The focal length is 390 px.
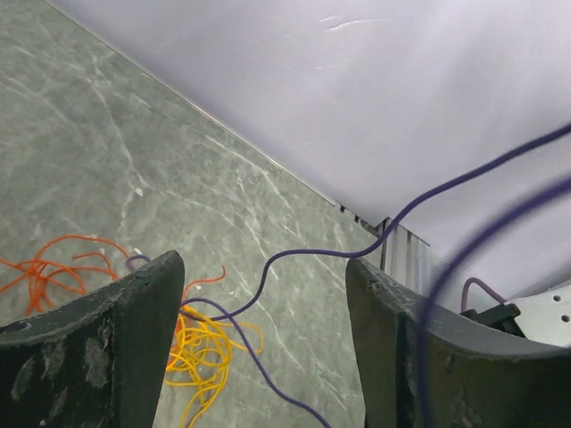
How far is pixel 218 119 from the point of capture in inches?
24.56

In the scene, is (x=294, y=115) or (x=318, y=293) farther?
(x=294, y=115)

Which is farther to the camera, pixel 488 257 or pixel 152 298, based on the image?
pixel 488 257

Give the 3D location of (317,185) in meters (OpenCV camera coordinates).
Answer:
(0.053, -0.049, 0.656)

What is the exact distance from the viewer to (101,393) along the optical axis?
8.1 centimetres

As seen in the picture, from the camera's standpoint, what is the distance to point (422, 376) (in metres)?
0.073

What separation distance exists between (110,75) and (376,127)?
37.5 centimetres

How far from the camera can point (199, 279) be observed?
1.249 ft

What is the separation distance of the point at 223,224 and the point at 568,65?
1.497ft

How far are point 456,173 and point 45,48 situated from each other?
58.3 centimetres

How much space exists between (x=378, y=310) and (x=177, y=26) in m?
0.572

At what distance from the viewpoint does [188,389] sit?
1.016 ft

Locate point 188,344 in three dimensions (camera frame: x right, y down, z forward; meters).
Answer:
(-0.084, 0.113, 0.331)

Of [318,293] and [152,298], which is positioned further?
[318,293]

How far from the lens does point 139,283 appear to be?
10.9 centimetres

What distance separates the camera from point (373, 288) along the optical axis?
0.110 metres

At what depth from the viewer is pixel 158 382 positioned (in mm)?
120
